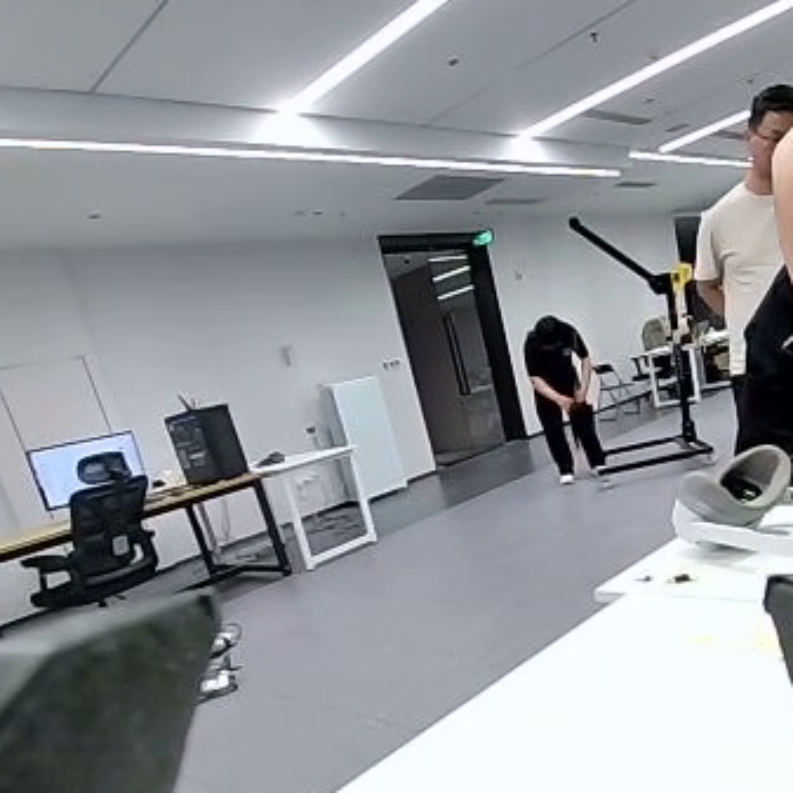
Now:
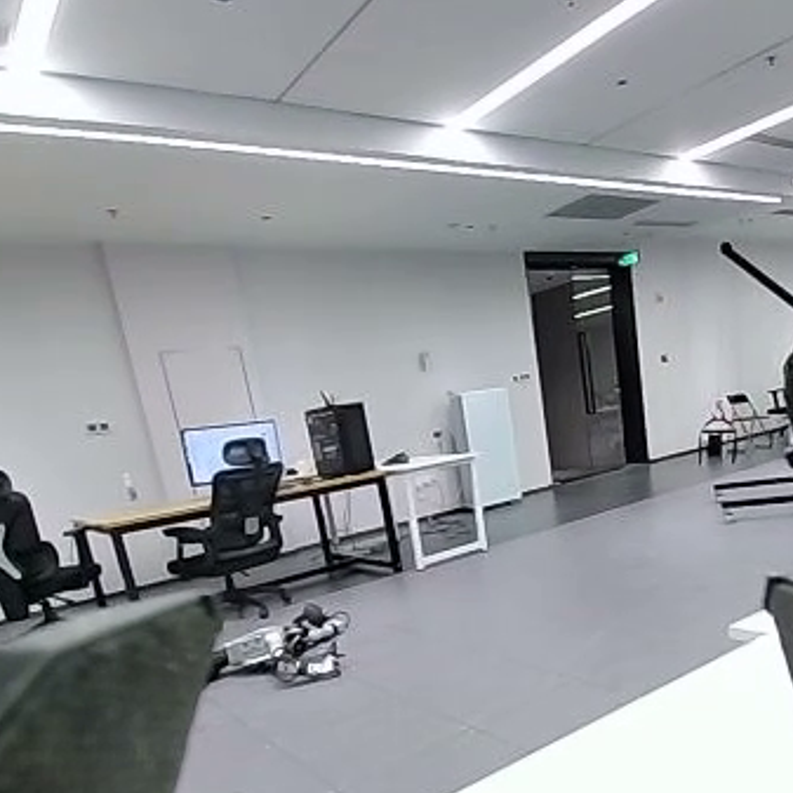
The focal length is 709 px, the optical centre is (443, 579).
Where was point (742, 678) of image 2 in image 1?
[605, 644]
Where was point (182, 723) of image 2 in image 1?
on the gripper
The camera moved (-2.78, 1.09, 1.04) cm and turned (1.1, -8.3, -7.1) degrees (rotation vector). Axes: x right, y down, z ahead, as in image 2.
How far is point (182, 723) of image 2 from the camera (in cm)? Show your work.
Same point in image 1: it moves with the camera, so can't triangulate
Depth by eye ≈ 8.6 cm
